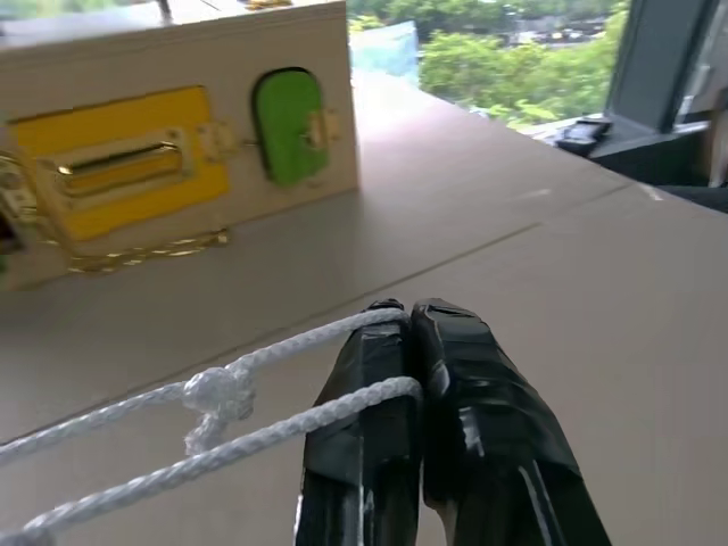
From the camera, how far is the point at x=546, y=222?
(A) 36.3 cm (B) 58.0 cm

(A)

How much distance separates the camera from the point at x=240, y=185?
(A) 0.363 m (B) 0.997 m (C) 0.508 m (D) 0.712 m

(A)

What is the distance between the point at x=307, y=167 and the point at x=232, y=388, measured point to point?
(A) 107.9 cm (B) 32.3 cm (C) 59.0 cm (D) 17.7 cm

(B)

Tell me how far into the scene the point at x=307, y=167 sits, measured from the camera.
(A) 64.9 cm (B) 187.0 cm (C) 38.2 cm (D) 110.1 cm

(C)

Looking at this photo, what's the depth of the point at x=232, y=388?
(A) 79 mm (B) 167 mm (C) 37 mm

(A)

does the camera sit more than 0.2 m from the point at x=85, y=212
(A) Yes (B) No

(A)

